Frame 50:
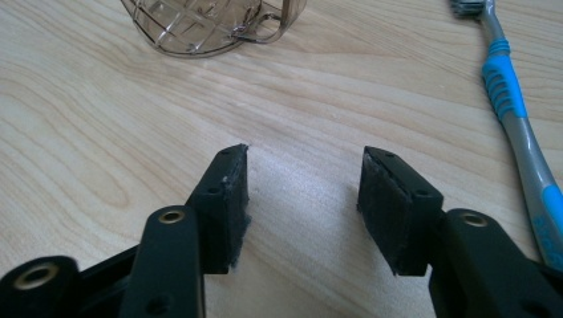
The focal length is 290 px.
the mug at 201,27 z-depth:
14 cm
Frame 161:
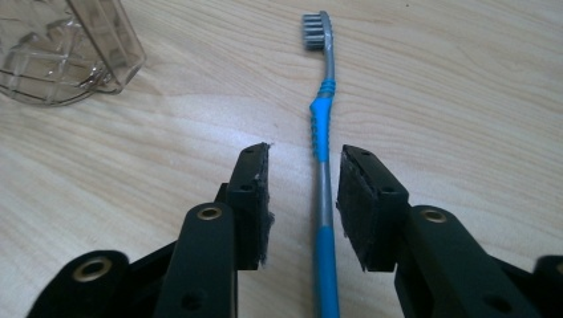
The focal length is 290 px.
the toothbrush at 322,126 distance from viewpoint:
14 cm
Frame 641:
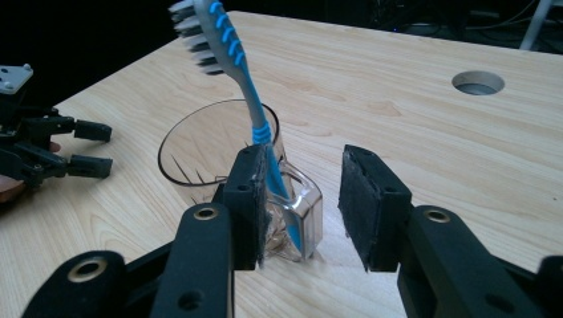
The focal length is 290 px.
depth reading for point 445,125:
28 cm
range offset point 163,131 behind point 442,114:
8 cm
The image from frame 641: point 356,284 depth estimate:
20 cm
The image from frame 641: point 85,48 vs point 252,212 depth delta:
57 cm
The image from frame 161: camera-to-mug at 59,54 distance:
15 cm
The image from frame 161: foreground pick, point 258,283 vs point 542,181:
point 258,283
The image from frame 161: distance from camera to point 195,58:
18 cm
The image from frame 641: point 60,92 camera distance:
65 cm
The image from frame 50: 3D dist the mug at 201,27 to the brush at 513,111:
14 cm
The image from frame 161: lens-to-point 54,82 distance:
15 cm
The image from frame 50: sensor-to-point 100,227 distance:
11 cm
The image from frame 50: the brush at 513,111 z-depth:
12 cm
